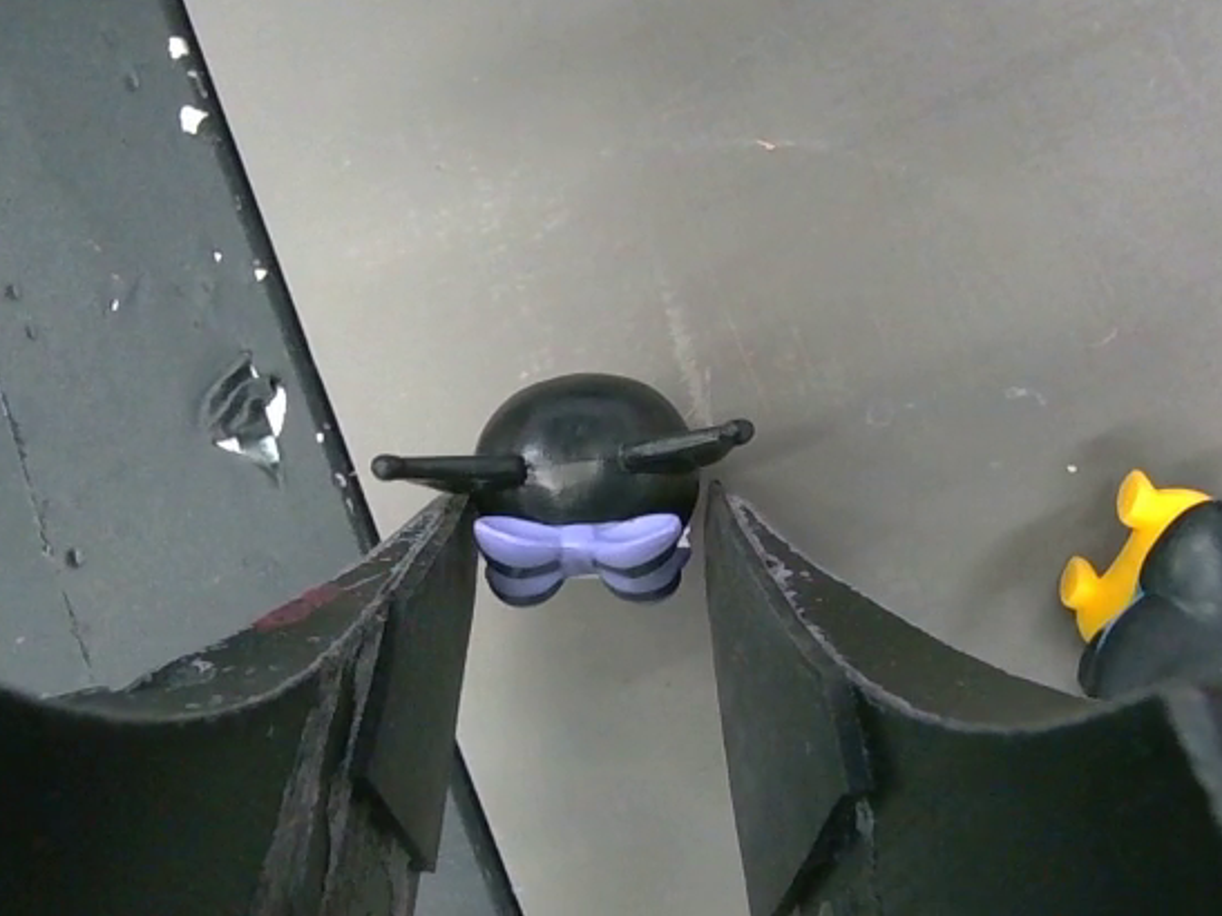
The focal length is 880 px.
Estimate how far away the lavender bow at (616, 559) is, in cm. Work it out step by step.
Actual span ≈ 2.9 cm
Endpoints: (488, 561), (687, 558)
Span in the image = √((687 - 488)² + (561 - 558)²) = 199 px
Depth = focal length × actual span / span in the image = 880 × 2.9 / 199 = 12.8 cm
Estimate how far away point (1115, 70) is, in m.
0.171
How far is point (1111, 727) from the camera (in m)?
0.038
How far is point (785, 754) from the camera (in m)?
0.086
